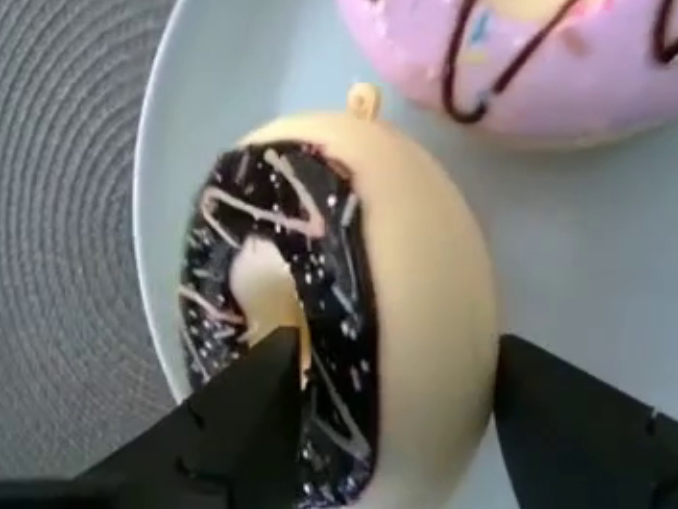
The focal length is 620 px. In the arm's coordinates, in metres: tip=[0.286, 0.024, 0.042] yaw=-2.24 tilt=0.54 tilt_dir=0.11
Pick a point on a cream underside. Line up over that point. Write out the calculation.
Cream underside: at (448, 340)
Where the gripper would land: (404, 361)
Gap right in the image ≈ 0.010 m
Gap up in the image ≈ 0.004 m
Image right, in the arm's axes = (cos(yaw), sin(yaw)) = (cos(-2.24), sin(-2.24)) = (-0.620, -0.784)
Image up, in the arm's axes = (-sin(yaw), cos(yaw)) = (0.784, -0.620)
Move = gap right × image right + gap up × image up = 0.010 × (-0.620, -0.784) + 0.004 × (0.784, -0.620) = (-0.003, -0.010) m
New position = tip + move = (0.286, 0.024) + (-0.003, -0.010) = (0.283, 0.014) m
Distance to move = √((-0.003)² + (-0.010)²) = 0.010 m
Lined up before the move (within 0.02 m)? 0.010 < 0.02, so yes
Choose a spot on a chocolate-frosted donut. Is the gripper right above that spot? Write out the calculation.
Chocolate-frosted donut: at (325, 331)
Where the gripper would land: (404, 361)
Gap right in the image ≈ -0.009 m
Gap up in the image ≈ 0.006 m
Image right, in the arm's axes = (cos(yaw), sin(yaw)) = (cos(-2.24), sin(-2.24)) = (-0.620, -0.784)
Image up, in the arm's axes = (-sin(yaw), cos(yaw)) = (0.784, -0.620)
Move = gap right × image right + gap up × image up = -0.009 × (-0.620, -0.784) + 0.006 × (0.784, -0.620) = (0.010, 0.003) m
New position = tip + move = (0.286, 0.024) + (0.010, 0.003) = (0.296, 0.027) m
Distance to move = √(0.010² + 0.003²) = 0.010 m
Lined up (within 0.02 m)? 0.010 < 0.02, so yes
